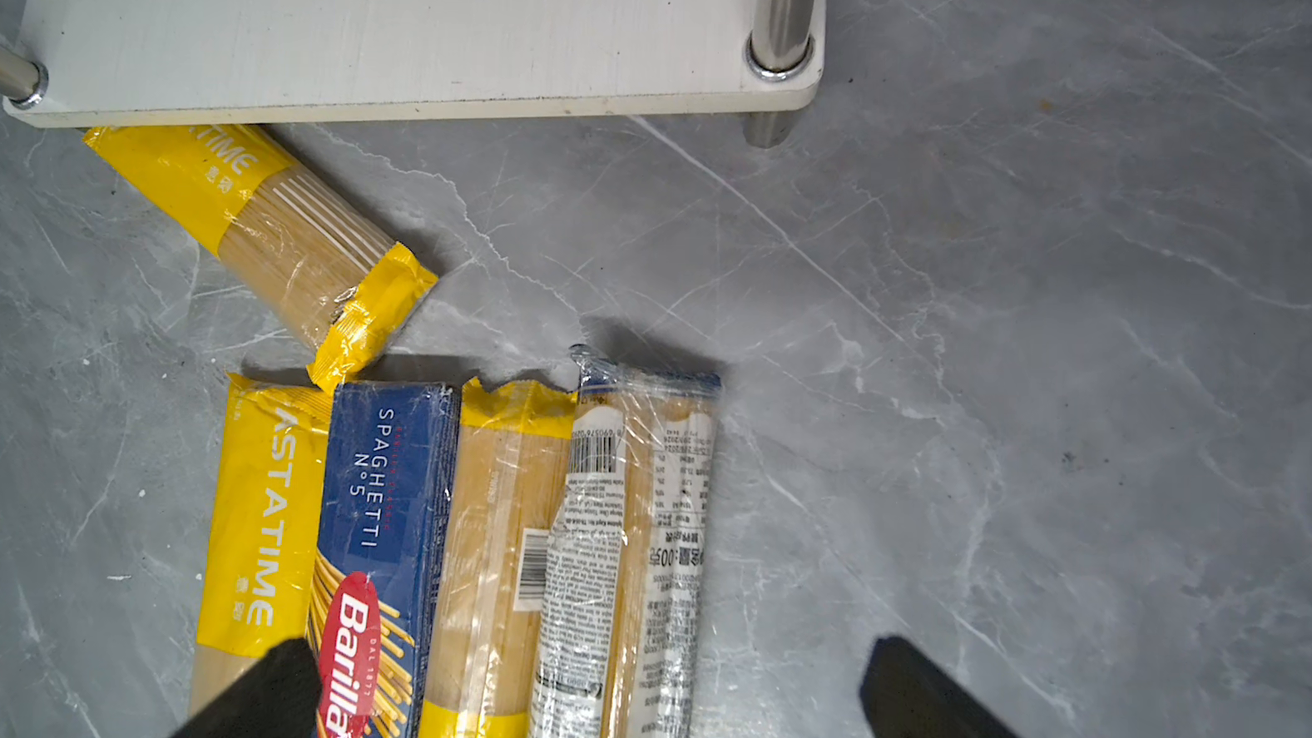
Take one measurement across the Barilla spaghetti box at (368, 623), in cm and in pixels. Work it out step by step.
Physical size ≈ 6.6 cm
Opposite edges: (309, 617), (429, 631)
Size in the image = sqrt((429 - 309)^2 + (631 - 617)^2) = 121 px
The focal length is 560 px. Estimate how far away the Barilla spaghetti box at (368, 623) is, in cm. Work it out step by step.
Depth = focal length * physical size / size in the image = 560 * 6.6 / 121 = 30.5 cm
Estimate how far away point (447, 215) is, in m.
0.359
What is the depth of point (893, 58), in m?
0.316
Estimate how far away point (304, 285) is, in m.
0.334
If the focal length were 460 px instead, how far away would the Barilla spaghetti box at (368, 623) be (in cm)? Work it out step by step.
Depth = focal length * physical size / size in the image = 460 * 6.6 / 121 = 25.1 cm
